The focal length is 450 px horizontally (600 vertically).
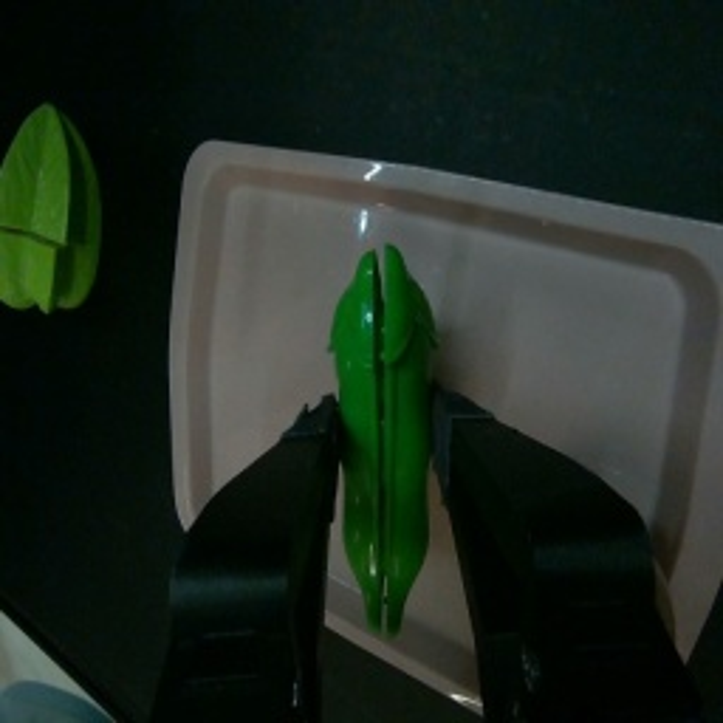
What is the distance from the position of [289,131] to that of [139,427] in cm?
15.6

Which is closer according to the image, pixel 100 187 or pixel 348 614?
pixel 348 614

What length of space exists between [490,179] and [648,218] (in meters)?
0.050

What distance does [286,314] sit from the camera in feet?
0.652

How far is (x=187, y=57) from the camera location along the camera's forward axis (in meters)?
0.209

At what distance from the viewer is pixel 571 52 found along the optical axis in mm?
141

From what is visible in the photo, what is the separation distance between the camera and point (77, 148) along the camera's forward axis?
0.224m

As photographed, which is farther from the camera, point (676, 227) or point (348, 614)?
point (348, 614)

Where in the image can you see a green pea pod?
[385,427]

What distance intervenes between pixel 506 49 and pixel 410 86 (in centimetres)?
3.5

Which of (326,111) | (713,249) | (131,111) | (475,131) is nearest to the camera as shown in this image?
(713,249)

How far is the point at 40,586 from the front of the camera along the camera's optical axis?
330 mm

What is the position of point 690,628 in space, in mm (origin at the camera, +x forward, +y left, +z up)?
(136, -102, -62)

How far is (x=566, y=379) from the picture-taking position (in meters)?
0.149

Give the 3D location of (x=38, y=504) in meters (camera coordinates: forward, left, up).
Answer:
(0.318, 0.234, -0.077)

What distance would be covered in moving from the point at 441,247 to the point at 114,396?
0.208 meters

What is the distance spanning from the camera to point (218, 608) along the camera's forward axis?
0.063m

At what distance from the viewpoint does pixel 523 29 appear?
14.6 centimetres
